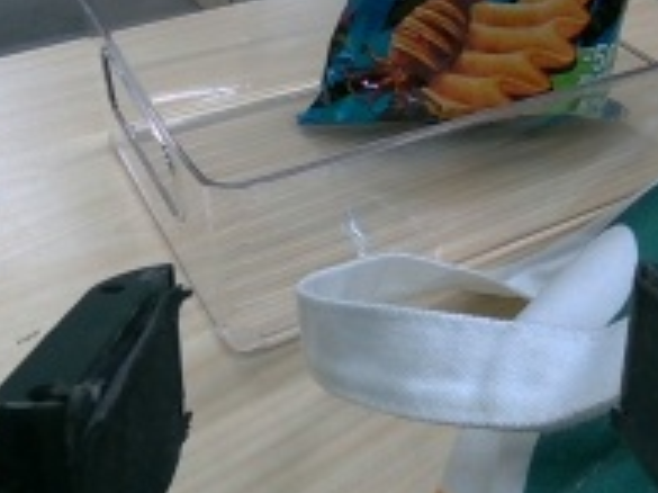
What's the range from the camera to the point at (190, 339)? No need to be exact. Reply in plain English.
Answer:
Depth: 11 inches.
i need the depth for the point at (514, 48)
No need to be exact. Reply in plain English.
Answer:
The camera is 13 inches from the point at (514, 48).
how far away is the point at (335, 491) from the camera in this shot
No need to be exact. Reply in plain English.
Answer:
It's about 9 inches away.
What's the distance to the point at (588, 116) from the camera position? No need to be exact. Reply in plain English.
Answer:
About 11 inches from the camera.
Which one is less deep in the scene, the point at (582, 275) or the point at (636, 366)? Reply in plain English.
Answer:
I'd say the point at (636, 366).
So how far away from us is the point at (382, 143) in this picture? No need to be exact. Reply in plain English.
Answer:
The point at (382, 143) sits about 9 inches away.
